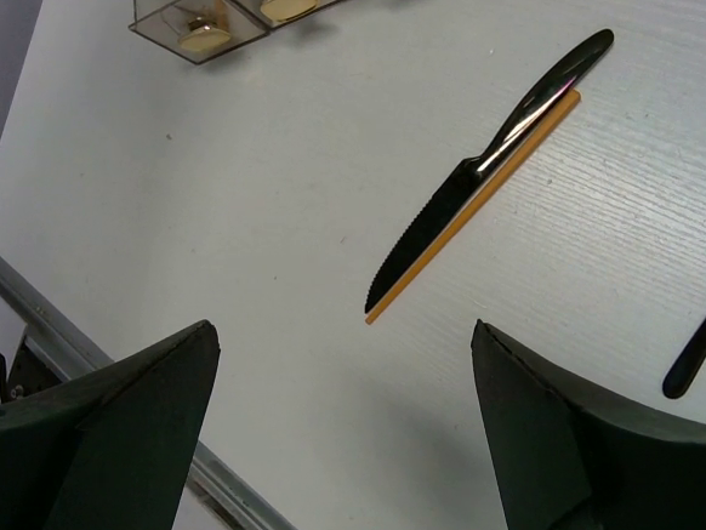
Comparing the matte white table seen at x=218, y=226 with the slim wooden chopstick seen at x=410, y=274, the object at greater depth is the matte white table.
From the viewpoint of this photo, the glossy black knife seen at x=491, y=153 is 29 cm away.
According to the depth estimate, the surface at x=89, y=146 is 47 cm from the camera.
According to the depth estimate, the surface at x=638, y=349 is 25 cm from the camera.
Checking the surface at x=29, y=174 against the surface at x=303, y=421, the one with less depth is the surface at x=303, y=421.
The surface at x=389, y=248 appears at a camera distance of 32 cm.
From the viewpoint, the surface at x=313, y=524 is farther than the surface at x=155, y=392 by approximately 23 cm.
